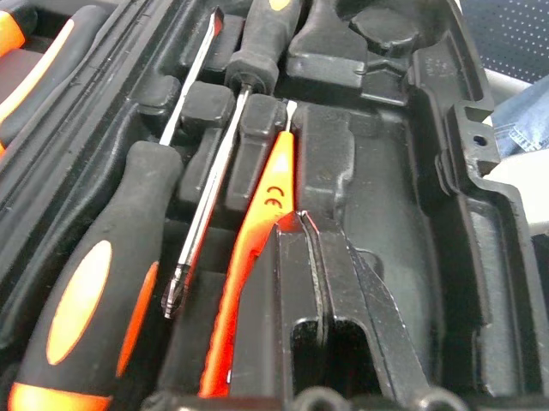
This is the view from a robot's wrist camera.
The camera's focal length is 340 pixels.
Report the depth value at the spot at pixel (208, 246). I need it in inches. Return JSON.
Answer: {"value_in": 4.3}
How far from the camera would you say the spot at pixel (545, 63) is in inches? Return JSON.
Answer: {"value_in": 29.9}
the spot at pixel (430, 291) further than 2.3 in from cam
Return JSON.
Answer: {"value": true}
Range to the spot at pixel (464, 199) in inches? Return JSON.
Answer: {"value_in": 4.5}
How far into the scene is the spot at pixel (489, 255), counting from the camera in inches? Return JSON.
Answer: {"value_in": 3.9}
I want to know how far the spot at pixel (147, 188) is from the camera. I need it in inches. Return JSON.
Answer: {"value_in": 4.0}
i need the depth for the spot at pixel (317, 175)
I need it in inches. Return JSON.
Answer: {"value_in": 4.4}
